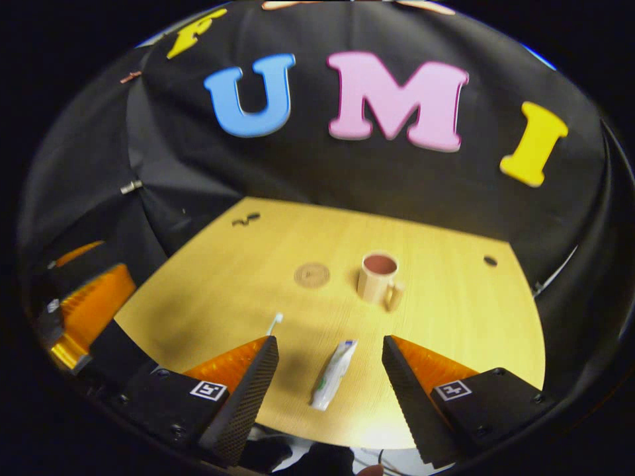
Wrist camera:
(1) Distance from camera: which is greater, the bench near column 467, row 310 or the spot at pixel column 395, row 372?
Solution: bench near column 467, row 310
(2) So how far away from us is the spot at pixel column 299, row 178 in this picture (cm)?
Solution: 71.5
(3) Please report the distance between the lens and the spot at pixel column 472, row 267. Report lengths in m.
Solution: 0.502
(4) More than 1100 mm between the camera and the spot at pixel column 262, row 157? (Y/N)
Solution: N.
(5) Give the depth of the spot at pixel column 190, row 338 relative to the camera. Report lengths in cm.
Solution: 34.9
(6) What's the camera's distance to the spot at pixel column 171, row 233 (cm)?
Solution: 86.7
